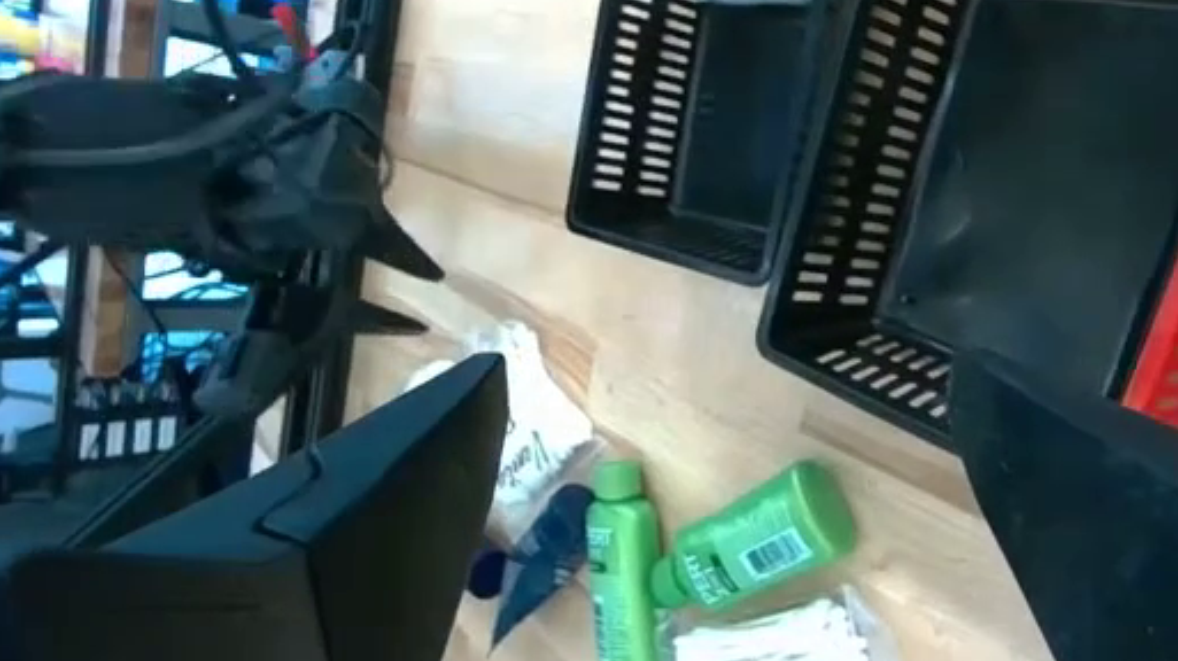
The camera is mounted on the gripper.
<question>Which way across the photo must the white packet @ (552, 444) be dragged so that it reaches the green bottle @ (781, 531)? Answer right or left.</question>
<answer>Right</answer>
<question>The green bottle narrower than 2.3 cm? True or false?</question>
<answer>False</answer>
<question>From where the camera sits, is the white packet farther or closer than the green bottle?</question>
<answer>Farther</answer>
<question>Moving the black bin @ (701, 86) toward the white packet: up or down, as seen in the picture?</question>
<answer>Down</answer>
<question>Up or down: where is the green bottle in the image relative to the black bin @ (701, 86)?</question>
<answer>Down</answer>
